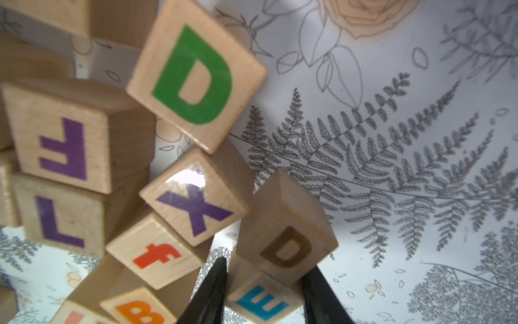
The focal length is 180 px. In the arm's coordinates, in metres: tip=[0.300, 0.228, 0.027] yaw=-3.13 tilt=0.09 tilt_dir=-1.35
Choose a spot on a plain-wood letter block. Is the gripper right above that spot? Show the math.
Plain-wood letter block: at (286, 235)
Going straight down, the gripper lands at: (262, 266)
Error right in the image ≈ 0.008 m
Error up in the image ≈ 0.034 m
Image right, in the arm's axes = (cos(yaw), sin(yaw)) = (cos(-3.13), sin(-3.13)) = (-1.000, -0.012)
Image up, in the arm's axes = (-sin(yaw), cos(yaw)) = (0.012, -1.000)
Move = error right × image right + error up × image up = 0.008 × (-1.000, -0.012) + 0.034 × (0.012, -1.000) = (-0.008, -0.034) m
New position = tip + move = (0.300, 0.228) + (-0.008, -0.034) = (0.292, 0.194) m
Distance to move = √((-0.008)² + (-0.034)²) = 0.035 m
Lined up (within 0.02 m)? 0.035 ≥ 0.02, so no
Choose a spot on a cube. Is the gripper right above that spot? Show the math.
Cube: at (198, 77)
Going straight down, the gripper lands at: (262, 266)
Error right in the image ≈ -0.018 m
Error up in the image ≈ 0.084 m
Image right, in the arm's axes = (cos(yaw), sin(yaw)) = (cos(-3.13), sin(-3.13)) = (-1.000, -0.012)
Image up, in the arm's axes = (-sin(yaw), cos(yaw)) = (0.012, -1.000)
Move = error right × image right + error up × image up = -0.018 × (-1.000, -0.012) + 0.084 × (0.012, -1.000) = (0.019, -0.084) m
New position = tip + move = (0.300, 0.228) + (0.019, -0.084) = (0.319, 0.144) m
Distance to move = √(0.019² + (-0.084)²) = 0.086 m
Lined up (within 0.02 m)? 0.086 ≥ 0.02, so no
